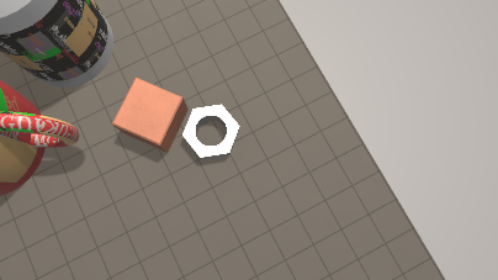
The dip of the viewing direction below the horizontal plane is 80°.
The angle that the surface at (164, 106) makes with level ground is 0°.
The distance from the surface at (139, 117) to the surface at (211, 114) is 5 cm.
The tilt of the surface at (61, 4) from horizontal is 90°.
